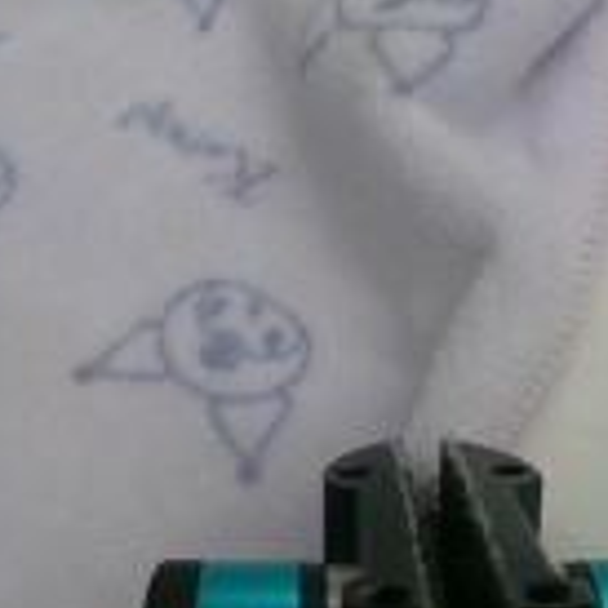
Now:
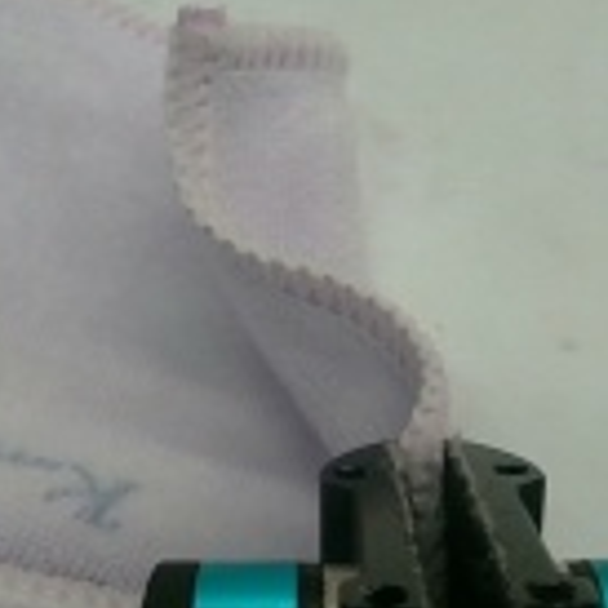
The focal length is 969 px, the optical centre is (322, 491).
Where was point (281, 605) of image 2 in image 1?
moved
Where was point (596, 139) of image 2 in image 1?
out of view
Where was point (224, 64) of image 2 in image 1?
out of view
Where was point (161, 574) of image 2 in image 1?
on the gripper
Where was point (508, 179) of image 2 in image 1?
out of view
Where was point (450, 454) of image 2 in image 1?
on the gripper
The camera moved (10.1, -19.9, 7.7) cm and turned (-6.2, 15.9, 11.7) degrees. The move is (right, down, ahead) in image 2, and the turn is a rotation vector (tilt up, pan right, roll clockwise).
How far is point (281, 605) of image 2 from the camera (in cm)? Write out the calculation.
In image 1: it moved, so can't triangulate
Estimated depth ≈ 8.1 cm
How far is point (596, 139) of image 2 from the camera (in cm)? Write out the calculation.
In image 1: out of view, so can't triangulate
Estimated depth ≈ 15.9 cm
